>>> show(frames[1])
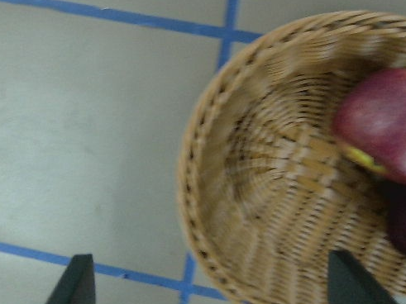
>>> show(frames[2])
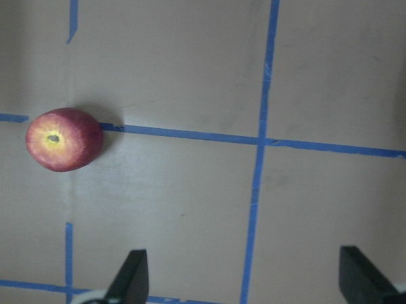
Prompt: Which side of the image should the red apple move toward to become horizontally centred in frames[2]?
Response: Right.

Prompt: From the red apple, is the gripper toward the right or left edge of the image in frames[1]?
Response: Left.

